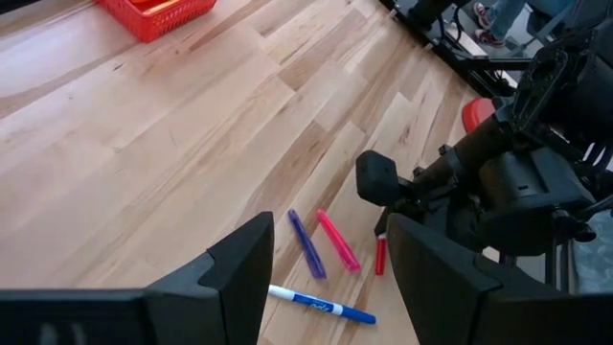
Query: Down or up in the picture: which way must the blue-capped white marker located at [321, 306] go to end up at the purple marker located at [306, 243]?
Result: Up
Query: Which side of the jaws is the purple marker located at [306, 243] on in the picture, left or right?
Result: Left
